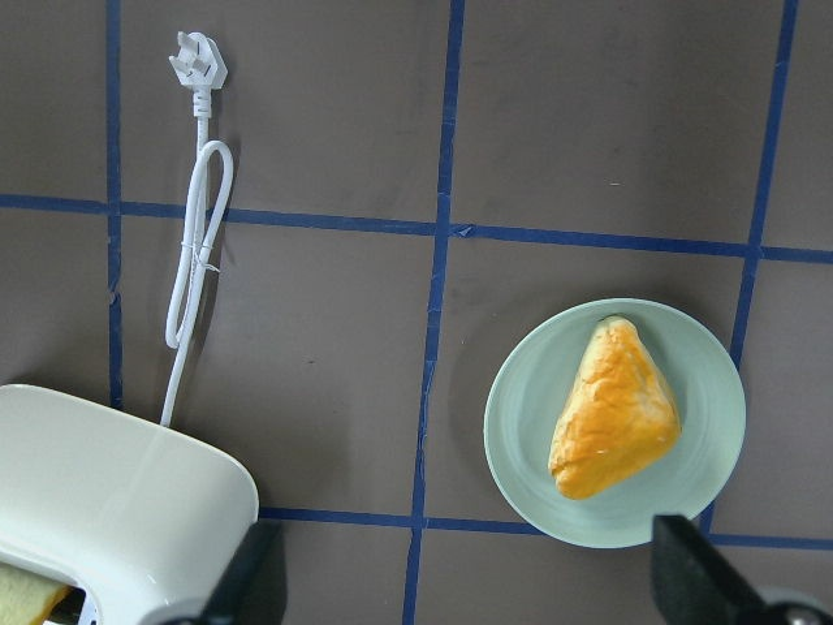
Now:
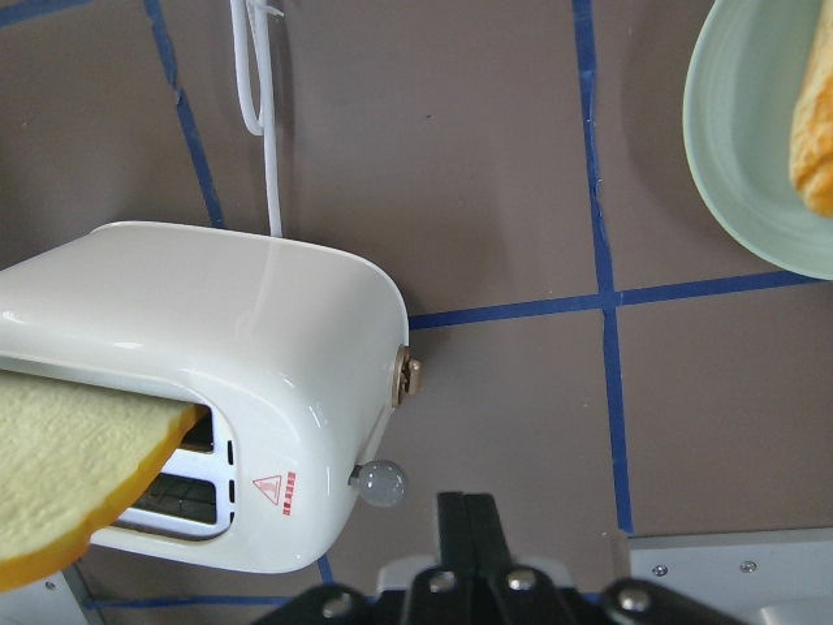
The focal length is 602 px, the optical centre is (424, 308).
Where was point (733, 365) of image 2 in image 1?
[500, 587]
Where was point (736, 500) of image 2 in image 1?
out of view
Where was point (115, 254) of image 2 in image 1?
[24, 427]
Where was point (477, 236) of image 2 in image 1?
[328, 455]
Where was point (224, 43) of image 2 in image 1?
[165, 271]
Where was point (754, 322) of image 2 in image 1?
[518, 557]
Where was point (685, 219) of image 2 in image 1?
[480, 474]
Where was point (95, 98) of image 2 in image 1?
[39, 280]
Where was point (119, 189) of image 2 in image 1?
[34, 353]
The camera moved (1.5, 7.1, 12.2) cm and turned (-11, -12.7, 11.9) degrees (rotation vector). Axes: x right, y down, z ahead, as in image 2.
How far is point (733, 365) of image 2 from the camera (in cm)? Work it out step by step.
In image 1: (500, 587)
Lens distortion: small
Corrected for the turn = (500, 587) rotated by (11, 12.7, -11.9) degrees = (677, 435)
Parallax in y = 435 − 365 = 70 px
Pixels from centre = 435 − 308 = 127 px
Depth = (focal length × move down − pixels from centre × move ahead) / parallax = (602 × 7.1 − 127 × 12.2) / 70 = (4274.2 − 1549.4) / 70 = 2724.8 / 70 = 38.9 cm
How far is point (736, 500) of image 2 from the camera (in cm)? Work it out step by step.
In image 1: out of view, so can't triangulate
Depth by eye ≈ 42.0 cm
